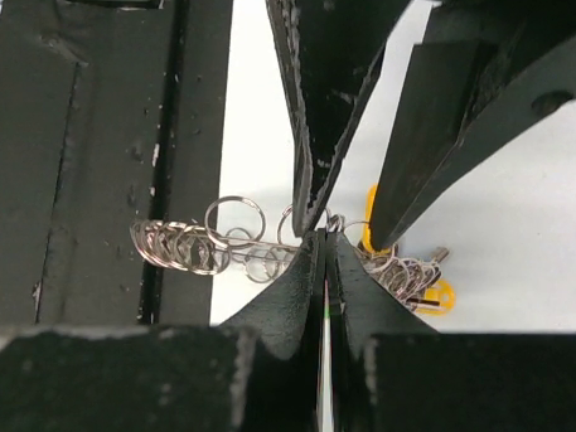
The z-distance from the camera to the spot at pixel 81,272 is 12.5 inches.
The camera is separated from the spot at pixel 155,193 by 13.0 inches.
The estimated distance from the spot at pixel 155,193 to the spot at pixel 269,59 is 4.8 inches.
The spot at pixel 269,59 appears at a camera distance of 13.7 inches.
Looking through the camera, the spot at pixel 66,106 is about 13.3 inches away.
The spot at pixel 134,13 is at a depth of 13.8 inches.
The estimated distance from the spot at pixel 115,150 to the spot at pixel 81,272 is 3.2 inches.
